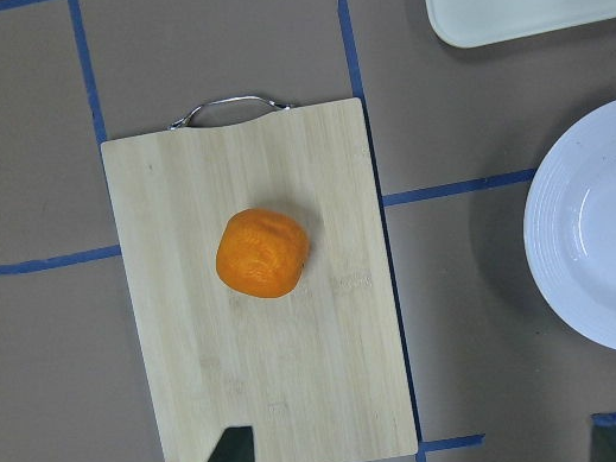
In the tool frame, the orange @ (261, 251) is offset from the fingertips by 10.4 centimetres left, 2.0 centimetres up and 28.7 centimetres forward.
